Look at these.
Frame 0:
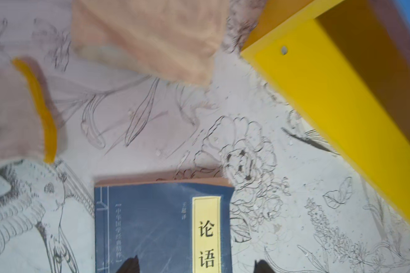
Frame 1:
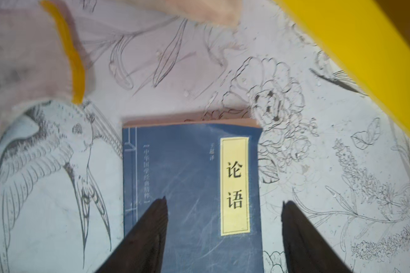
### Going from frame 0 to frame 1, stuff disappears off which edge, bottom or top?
top

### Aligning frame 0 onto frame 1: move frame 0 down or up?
up

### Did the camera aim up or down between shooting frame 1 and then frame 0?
up

